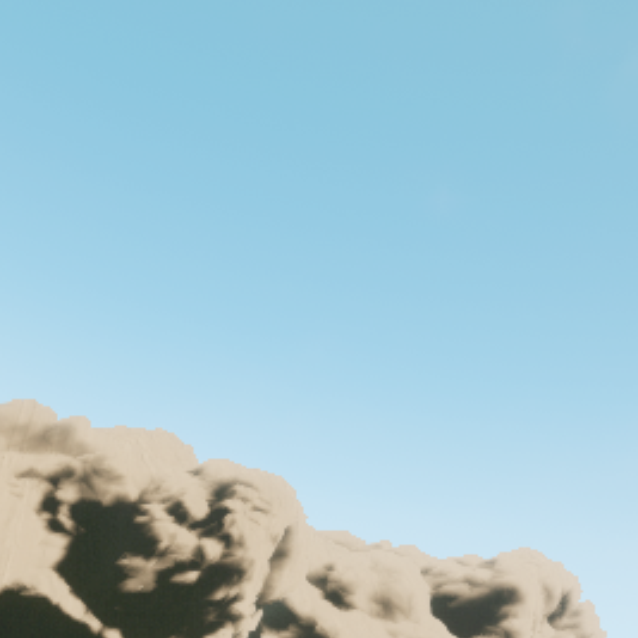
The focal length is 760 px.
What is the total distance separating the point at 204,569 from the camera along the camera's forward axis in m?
57.0

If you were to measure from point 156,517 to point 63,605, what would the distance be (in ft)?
35.6

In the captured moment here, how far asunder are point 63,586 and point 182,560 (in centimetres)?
941

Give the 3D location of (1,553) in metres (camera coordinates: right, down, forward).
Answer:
(-24.38, 18.23, 53.76)

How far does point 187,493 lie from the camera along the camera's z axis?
207 ft

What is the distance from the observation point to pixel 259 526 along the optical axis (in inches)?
2421

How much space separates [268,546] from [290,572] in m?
5.48

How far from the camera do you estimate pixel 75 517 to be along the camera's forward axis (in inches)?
2385

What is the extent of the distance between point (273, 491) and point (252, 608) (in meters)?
10.8

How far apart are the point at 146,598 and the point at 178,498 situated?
1002 centimetres

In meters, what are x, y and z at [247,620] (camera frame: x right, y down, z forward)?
(-5.77, 24.97, 58.66)

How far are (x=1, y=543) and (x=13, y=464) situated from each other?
9493mm

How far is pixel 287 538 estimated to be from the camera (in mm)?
68594

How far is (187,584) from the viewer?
2198 inches

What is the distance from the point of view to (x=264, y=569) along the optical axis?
6229 centimetres

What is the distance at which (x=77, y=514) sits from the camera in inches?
2402

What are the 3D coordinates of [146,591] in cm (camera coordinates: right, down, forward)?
(-1308, 2114, 5437)

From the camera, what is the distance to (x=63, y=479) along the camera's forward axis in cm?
6297
